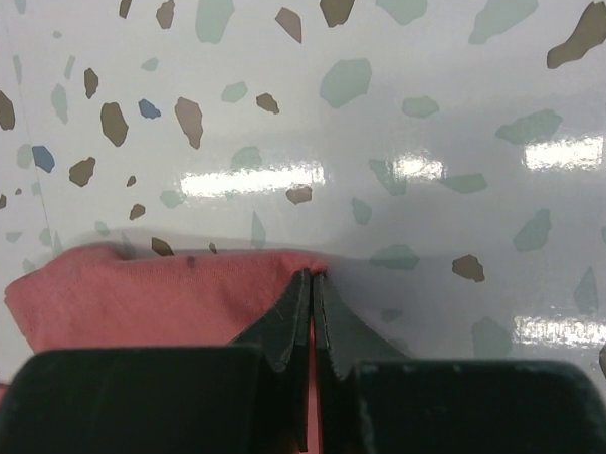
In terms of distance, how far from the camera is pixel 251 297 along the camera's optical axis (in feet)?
0.52

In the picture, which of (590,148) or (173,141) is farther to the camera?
(173,141)

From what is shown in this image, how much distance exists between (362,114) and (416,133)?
0.065ft

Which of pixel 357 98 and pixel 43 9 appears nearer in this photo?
pixel 357 98

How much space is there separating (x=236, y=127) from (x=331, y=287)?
74mm

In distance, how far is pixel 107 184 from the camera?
184mm

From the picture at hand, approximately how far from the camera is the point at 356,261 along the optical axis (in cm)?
14.6

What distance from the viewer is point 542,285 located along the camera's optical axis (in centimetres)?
12.4

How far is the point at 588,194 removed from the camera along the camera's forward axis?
4.53 inches

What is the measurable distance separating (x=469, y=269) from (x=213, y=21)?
130 mm

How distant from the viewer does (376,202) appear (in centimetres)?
14.0

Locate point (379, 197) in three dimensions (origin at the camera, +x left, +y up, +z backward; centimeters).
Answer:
(-2.7, 1.0, -13.9)

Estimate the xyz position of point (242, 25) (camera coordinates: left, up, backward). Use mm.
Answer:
(22, 74, -147)

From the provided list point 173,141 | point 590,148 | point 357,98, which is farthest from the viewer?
point 173,141

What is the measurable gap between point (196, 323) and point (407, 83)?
0.12 metres

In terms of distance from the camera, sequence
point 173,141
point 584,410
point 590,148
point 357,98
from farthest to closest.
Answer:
point 173,141 > point 357,98 > point 590,148 > point 584,410

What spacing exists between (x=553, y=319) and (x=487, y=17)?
9.7cm

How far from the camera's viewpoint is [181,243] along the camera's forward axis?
0.571 ft

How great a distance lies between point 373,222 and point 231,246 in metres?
0.06

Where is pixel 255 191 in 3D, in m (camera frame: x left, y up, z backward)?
(0.018, 0.014, -0.156)

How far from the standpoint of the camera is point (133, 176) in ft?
0.58

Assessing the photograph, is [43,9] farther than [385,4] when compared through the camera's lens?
Yes

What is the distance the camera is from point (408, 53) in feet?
0.42
